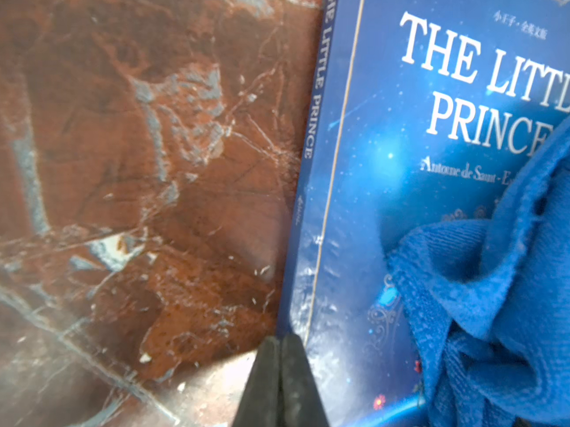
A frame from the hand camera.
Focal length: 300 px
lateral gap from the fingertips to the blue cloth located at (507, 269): Right 7.5 cm
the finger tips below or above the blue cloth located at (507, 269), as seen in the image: Below
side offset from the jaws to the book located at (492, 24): Right 7.8 cm
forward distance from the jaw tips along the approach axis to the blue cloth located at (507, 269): 1.3 cm
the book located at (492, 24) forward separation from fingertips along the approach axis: 5.9 cm
